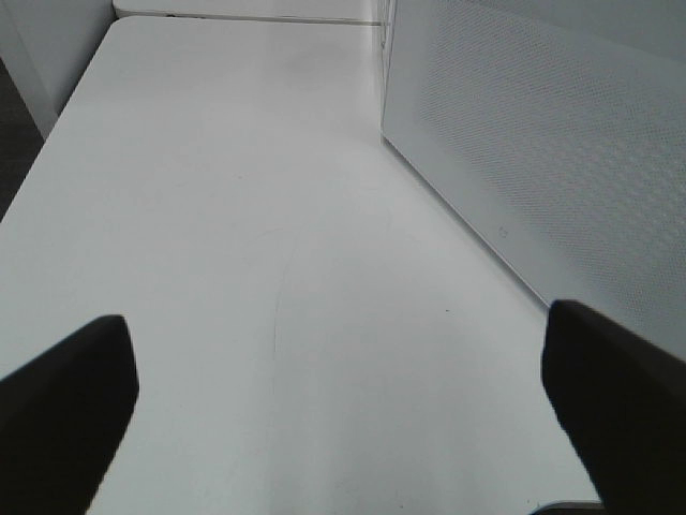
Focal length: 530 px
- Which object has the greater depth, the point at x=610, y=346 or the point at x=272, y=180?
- It's the point at x=272, y=180.
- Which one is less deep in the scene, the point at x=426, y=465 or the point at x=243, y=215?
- The point at x=426, y=465 is closest.
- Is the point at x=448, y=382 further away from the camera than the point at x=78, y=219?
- no
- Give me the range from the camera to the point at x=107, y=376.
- Maybe 10.8 cm.
